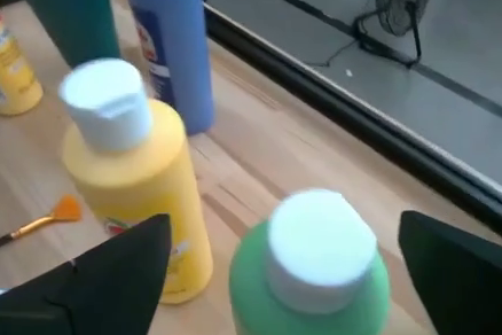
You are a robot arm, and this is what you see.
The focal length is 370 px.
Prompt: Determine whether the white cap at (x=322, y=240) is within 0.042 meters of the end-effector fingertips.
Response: yep

